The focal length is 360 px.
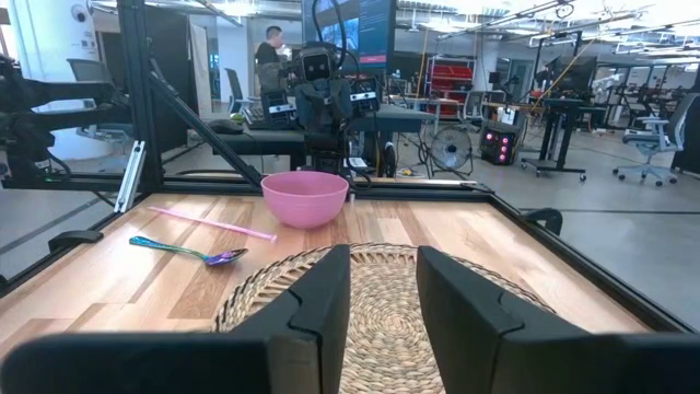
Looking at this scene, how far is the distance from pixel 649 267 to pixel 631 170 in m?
2.964

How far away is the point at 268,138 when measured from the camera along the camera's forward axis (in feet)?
3.679

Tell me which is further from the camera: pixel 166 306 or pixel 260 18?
pixel 260 18

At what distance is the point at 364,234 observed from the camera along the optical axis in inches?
23.55

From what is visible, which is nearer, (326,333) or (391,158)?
(326,333)

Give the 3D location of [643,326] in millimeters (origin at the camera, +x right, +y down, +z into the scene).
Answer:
(329, 145, 393)

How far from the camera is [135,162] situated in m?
0.689

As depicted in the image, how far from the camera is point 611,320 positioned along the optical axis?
40.3 centimetres

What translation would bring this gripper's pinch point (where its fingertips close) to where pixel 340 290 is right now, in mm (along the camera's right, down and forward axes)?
(-13, 2, -32)

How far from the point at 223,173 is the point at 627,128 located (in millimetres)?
6181

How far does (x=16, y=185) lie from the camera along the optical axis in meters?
0.711

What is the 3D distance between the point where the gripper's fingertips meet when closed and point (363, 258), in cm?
40.6

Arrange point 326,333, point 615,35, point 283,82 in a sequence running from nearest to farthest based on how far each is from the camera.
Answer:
1. point 326,333
2. point 283,82
3. point 615,35

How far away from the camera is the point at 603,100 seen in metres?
5.145

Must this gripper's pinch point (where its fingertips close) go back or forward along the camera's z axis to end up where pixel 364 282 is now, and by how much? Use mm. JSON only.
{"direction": "forward", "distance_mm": 340}

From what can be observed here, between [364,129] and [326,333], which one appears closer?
[326,333]

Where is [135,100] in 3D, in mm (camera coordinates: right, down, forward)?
(-419, -189, 683)

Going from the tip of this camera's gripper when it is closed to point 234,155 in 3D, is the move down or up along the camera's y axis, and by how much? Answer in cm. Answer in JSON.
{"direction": "up", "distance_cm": 10.5}

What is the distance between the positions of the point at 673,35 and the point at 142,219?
6.446 metres

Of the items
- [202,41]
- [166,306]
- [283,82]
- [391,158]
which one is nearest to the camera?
[166,306]

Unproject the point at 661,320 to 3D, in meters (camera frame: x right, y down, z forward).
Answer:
(0.343, 0.135, 0.388)

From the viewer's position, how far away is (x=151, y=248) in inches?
20.08

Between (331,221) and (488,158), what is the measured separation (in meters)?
4.887

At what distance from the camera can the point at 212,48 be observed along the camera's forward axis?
455.7 cm

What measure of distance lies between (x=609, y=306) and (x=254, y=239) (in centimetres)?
49.4

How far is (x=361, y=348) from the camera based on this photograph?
1.108ft

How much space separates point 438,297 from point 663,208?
468.0cm
